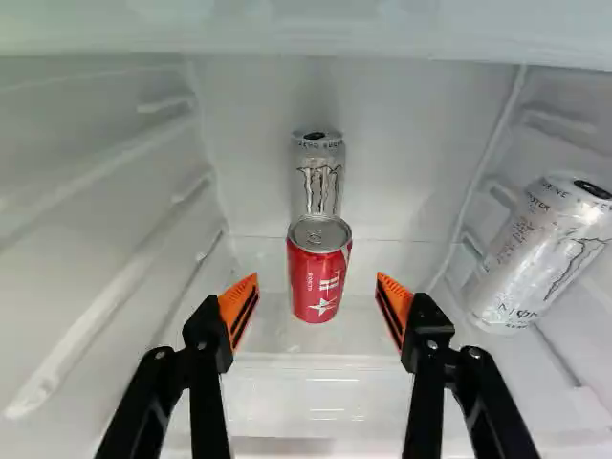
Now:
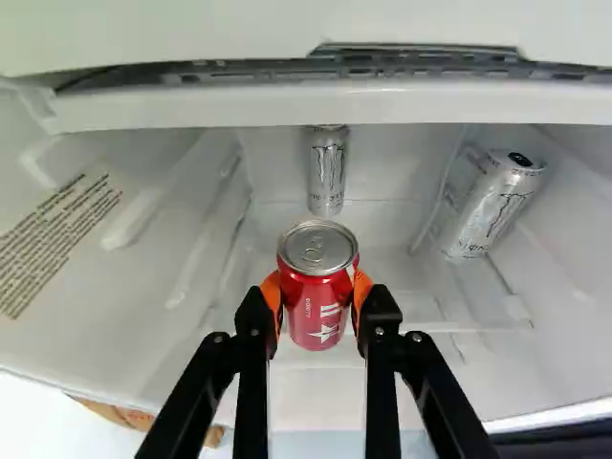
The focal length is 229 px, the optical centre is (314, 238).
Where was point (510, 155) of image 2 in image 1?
[576, 183]
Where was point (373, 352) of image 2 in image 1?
on the gripper
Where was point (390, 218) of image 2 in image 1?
[395, 262]
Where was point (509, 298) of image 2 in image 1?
[575, 392]
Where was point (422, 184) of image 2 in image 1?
[434, 222]
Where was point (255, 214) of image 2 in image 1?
[229, 251]
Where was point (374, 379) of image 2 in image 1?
on the gripper
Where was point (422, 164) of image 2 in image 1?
[434, 199]
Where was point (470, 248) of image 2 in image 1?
[519, 314]
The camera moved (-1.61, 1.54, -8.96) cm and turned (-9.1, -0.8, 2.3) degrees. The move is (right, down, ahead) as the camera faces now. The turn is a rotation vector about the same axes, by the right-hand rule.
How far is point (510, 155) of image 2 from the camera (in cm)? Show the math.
Same point in image 1: (576, 183)
Lens distortion: too large to triangulate
Estimated depth ≈ 23.8 cm
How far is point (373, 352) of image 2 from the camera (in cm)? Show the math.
Same point in image 1: it moves with the camera, so can't triangulate
Estimated depth ≈ 11.4 cm
